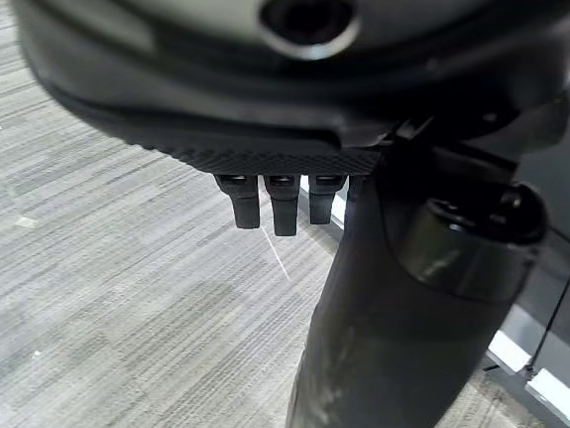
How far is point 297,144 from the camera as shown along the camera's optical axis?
65 mm

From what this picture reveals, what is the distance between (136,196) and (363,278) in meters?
0.716

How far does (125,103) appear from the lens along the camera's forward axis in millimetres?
56

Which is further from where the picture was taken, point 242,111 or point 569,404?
point 569,404

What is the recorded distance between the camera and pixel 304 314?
1.851ft

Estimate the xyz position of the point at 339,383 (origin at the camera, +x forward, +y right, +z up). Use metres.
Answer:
(0.075, 0.014, -0.044)

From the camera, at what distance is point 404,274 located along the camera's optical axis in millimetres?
58

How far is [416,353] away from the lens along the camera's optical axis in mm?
63

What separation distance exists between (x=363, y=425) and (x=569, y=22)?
93mm

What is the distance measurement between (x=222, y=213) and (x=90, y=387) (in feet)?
1.237

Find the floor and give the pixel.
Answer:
(95, 276)

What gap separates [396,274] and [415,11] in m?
0.045

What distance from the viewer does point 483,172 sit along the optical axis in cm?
6.2

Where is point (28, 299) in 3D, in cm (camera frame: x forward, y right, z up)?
(54.9, -44.6, -15.0)

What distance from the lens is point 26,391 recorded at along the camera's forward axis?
0.470 m

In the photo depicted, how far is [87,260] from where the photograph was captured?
59.8 cm

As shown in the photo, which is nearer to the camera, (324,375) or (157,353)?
(324,375)

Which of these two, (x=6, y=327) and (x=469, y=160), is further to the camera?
(x=6, y=327)
